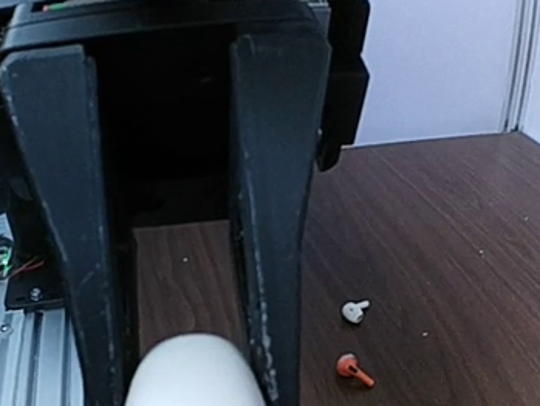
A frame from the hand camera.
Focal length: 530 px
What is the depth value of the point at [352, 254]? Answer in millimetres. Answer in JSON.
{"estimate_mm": 534}
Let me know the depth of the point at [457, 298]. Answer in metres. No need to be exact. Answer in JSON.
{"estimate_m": 0.47}
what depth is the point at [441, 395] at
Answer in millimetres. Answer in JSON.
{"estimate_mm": 376}
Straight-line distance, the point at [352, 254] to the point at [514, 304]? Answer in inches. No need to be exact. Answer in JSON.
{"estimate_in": 7}
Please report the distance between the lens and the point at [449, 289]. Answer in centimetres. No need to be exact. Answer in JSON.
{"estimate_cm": 49}
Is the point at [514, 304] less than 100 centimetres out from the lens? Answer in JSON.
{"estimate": true}
